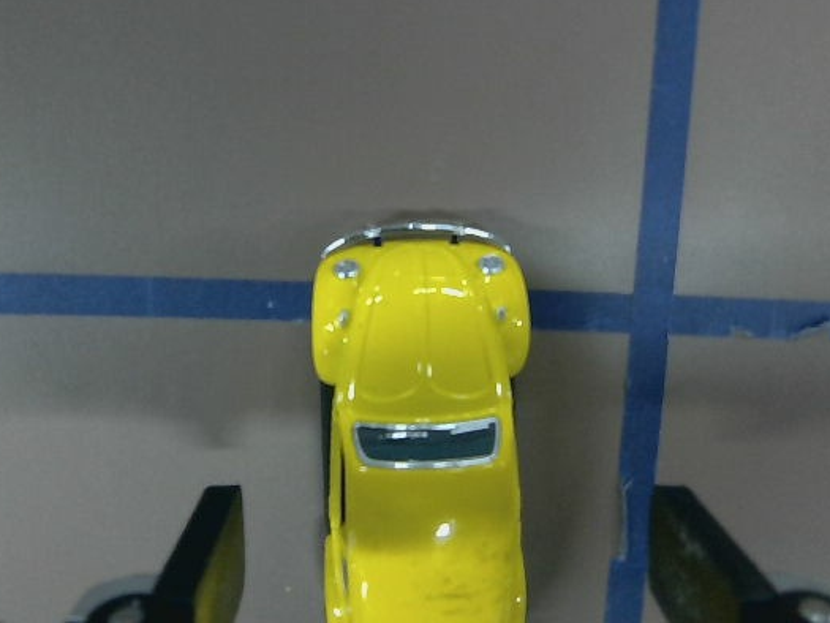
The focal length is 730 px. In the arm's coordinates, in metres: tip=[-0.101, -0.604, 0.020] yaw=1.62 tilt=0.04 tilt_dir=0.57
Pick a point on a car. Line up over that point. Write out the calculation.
Car: pixel (421, 323)
Going straight down, the gripper lands at: (441, 508)
Error right in the image ≈ -0.005 m
Error up in the image ≈ 0.043 m
Image right, in the arm's axes = (cos(yaw), sin(yaw)) = (cos(1.62), sin(1.62)) = (-0.049, 0.999)
Image up, in the arm's axes = (-sin(yaw), cos(yaw)) = (-0.999, -0.049)
Move = error right · image right + error up · image up = -0.005 · (-0.049, 0.999) + 0.043 · (-0.999, -0.049) = (-0.043, -0.007) m
New position = tip + move = (-0.101, -0.604) + (-0.043, -0.007) = (-0.144, -0.611) m
Distance to move = √((-0.043)² + (-0.007)²) = 0.044 m
Lined up before the move (within 0.02 m)? 0.044 ≥ 0.02, so no
